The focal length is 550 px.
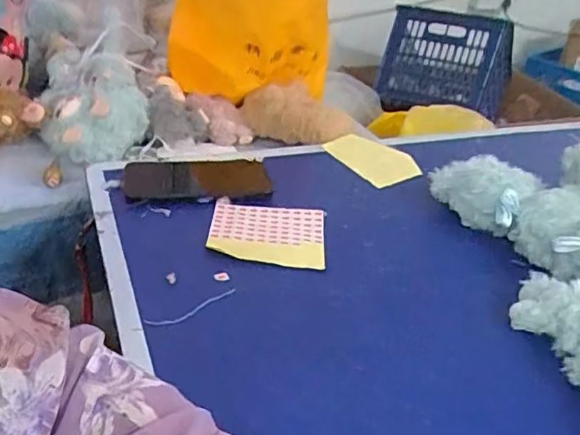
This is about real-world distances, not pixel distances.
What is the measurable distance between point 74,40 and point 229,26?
26.5 centimetres

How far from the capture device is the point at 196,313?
1.571 ft

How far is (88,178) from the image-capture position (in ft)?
2.089

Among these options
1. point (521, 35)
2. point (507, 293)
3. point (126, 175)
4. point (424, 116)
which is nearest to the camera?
point (507, 293)

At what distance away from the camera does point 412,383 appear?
0.439 metres

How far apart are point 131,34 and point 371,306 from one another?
58.3 centimetres

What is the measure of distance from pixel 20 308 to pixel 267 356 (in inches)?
8.14

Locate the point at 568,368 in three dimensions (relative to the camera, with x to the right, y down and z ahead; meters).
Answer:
(0.229, 0.125, 0.457)

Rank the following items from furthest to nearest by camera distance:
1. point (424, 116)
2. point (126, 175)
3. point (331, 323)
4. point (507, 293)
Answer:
point (424, 116) > point (126, 175) > point (507, 293) > point (331, 323)

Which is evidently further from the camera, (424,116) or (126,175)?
(424,116)

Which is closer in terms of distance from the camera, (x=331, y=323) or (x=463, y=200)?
(x=331, y=323)

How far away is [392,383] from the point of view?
43.9 centimetres

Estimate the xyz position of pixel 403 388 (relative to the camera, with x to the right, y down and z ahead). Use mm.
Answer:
(89, 134, 434)

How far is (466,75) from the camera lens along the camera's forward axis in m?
1.593

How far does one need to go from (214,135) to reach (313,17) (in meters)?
0.208

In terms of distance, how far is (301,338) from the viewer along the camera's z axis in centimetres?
47.6

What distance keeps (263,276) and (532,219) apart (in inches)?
11.49

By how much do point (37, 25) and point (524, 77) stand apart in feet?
5.453

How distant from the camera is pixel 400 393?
43.1 centimetres

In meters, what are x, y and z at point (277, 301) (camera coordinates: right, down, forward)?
(-0.011, 0.077, 0.509)

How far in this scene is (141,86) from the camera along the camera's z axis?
755mm

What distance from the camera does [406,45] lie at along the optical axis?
5.197 feet

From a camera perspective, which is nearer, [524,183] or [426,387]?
[426,387]
